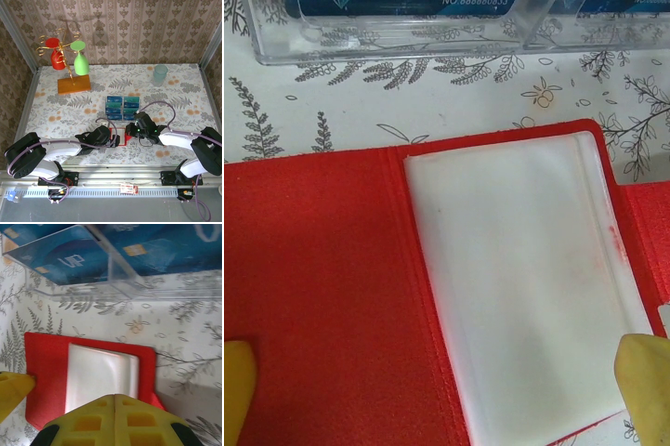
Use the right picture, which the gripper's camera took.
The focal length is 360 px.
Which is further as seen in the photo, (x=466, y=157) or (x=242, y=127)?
(x=466, y=157)

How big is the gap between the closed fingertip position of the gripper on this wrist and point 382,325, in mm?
23

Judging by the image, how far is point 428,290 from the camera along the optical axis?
4.57 inches

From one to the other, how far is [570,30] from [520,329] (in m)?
0.126

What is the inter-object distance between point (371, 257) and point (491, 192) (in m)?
0.049

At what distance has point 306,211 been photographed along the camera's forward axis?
0.355 ft

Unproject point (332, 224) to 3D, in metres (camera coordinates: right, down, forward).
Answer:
(-0.035, 0.000, 0.110)

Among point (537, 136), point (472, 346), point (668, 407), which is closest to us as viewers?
point (668, 407)

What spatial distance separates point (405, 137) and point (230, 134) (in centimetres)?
5.5

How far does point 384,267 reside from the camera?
0.113 metres

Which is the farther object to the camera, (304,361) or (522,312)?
(522,312)

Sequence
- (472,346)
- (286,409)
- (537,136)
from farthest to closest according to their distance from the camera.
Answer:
(537,136), (472,346), (286,409)

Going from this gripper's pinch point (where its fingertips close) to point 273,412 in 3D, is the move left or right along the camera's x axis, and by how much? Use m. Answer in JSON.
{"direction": "left", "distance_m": 0.045}

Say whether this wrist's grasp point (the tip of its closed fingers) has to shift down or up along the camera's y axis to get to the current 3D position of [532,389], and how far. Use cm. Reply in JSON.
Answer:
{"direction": "down", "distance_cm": 2.1}

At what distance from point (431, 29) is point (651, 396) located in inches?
5.29

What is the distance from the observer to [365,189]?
116mm

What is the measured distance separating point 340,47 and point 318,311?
0.089 meters

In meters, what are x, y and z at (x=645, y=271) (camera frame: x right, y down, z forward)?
(0.076, 0.019, 0.143)

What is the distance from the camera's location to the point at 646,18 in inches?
6.85

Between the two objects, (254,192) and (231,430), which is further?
(254,192)

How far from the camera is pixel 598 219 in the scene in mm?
141

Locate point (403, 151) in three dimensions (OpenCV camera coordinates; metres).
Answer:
(-0.015, -0.024, 0.123)

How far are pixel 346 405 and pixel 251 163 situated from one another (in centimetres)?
7.7

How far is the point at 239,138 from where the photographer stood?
0.351 feet

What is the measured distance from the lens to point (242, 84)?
0.110m

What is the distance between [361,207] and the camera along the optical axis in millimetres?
114

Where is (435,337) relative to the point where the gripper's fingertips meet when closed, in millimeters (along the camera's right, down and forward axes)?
(-1, 2, 20)
